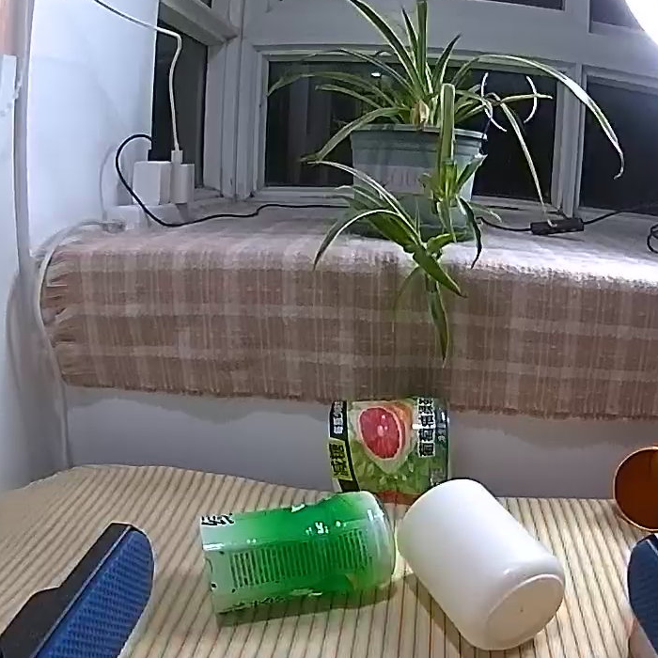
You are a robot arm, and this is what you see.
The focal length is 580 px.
Prompt: If the image is given a quarter turn clockwise, would the green bottle at <300, 553> end up above or below the white cup?
[A] above
[B] below
Response: A

Prompt: With zero at the image's left edge, would a horizontal ruler reading at the green bottle at <300, 553> exceed one at the white cup?
[A] no
[B] yes
Response: A

